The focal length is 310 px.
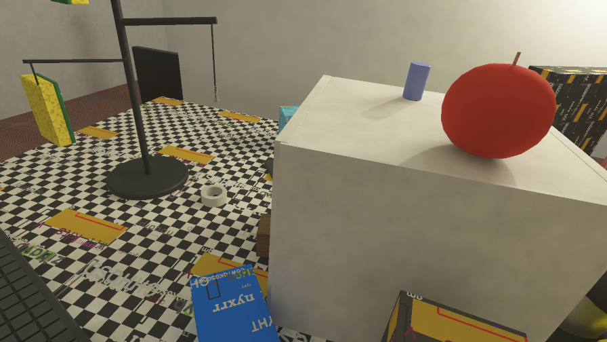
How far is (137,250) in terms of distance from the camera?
47.5 centimetres

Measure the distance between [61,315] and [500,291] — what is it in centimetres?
47.4

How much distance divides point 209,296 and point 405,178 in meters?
0.247

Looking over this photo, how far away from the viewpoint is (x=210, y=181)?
64.9cm

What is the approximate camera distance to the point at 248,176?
2.222 ft

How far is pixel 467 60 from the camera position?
846 mm

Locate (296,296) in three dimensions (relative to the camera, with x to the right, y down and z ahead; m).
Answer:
(-0.008, 0.143, 0.356)

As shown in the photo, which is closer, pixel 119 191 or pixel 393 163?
pixel 393 163

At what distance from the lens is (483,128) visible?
239 millimetres

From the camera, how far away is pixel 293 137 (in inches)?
10.87

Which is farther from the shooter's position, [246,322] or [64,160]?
[64,160]

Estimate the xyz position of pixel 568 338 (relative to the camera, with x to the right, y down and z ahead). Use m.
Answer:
(0.319, 0.202, 0.375)

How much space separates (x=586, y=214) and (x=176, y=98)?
2.056 m

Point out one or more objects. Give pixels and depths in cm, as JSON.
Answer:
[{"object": "sponge", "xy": [48, 109], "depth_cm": 47.7}, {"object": "cylinder", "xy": [416, 81], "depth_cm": 38.9}]

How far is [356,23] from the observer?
0.882m

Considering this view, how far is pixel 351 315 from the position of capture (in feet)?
1.151

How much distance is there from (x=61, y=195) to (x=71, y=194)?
15mm

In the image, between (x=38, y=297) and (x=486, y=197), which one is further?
(x=38, y=297)
